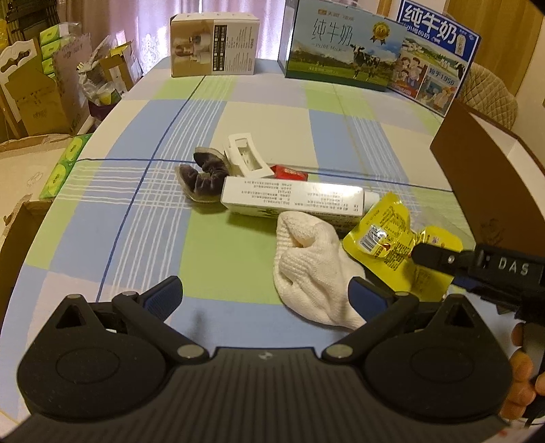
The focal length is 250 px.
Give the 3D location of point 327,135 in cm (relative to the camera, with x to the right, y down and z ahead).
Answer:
(9.6, -12.8, 37.9)

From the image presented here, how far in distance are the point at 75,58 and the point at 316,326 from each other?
1.26 metres

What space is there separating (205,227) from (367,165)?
0.25m

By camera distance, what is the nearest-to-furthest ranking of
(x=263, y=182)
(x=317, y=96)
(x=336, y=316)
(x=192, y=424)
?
(x=192, y=424)
(x=336, y=316)
(x=263, y=182)
(x=317, y=96)

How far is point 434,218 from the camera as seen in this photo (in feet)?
0.97

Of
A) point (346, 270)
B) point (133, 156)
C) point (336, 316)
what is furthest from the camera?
point (133, 156)

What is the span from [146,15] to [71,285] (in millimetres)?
1555

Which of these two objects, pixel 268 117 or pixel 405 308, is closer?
pixel 405 308

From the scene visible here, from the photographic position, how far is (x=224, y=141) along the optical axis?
34.2 centimetres

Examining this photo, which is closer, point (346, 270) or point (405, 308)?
point (405, 308)

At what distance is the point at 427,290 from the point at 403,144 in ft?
1.04

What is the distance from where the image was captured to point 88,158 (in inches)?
11.59

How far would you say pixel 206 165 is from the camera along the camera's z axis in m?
0.26

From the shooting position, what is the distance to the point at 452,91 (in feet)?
1.58

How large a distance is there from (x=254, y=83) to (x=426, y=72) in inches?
18.22

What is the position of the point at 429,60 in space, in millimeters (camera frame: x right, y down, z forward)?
(424, -406, 468)

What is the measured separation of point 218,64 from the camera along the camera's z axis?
1.541 feet

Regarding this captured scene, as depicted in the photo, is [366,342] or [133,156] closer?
[366,342]

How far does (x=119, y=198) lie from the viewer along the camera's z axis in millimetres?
259

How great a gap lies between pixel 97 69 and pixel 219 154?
955 millimetres

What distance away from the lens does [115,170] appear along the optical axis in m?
0.29

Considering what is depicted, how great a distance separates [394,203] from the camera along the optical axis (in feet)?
0.74

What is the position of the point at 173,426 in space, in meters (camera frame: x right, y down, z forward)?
(-0.018, 0.041, 0.034)
